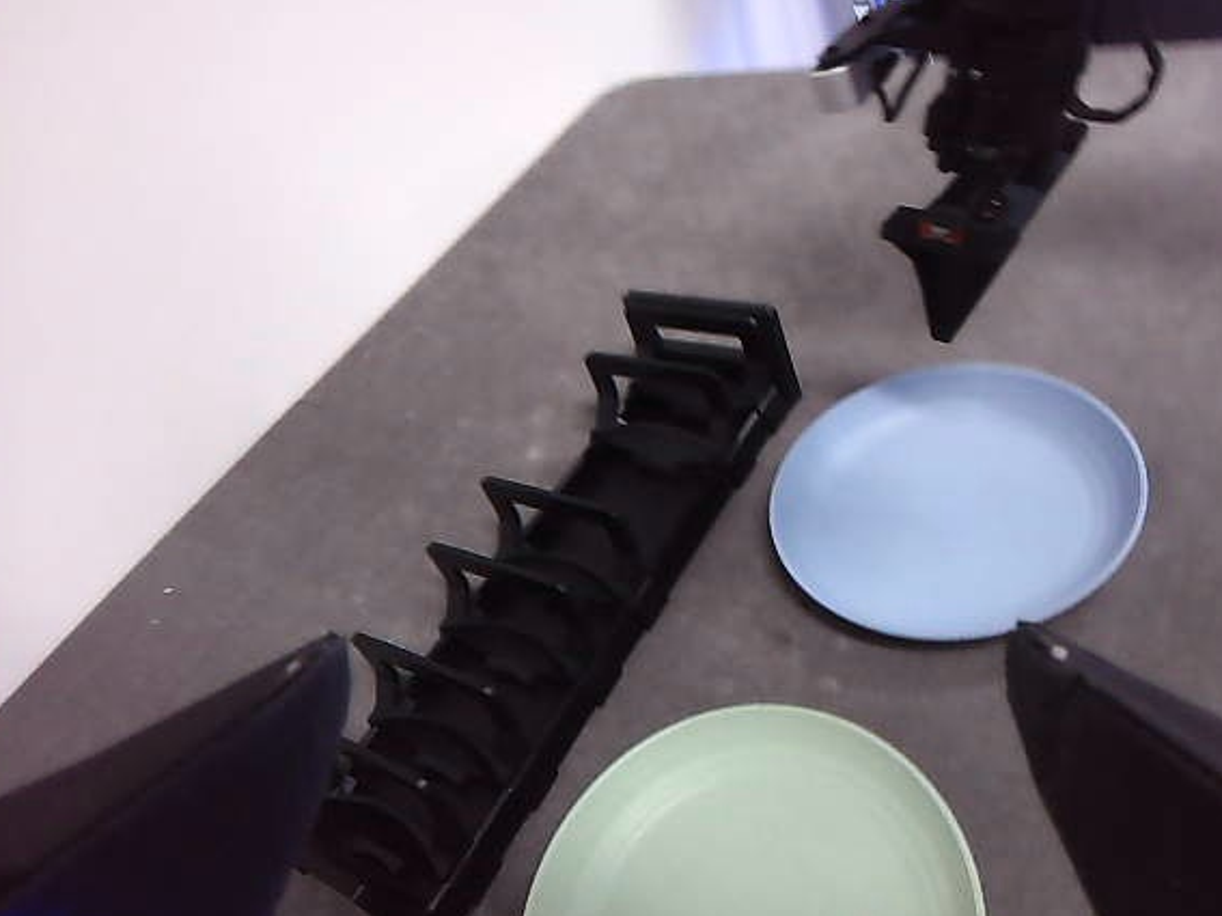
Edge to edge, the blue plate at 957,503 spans 0.20 meters.
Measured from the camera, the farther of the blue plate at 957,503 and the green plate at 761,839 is the blue plate.
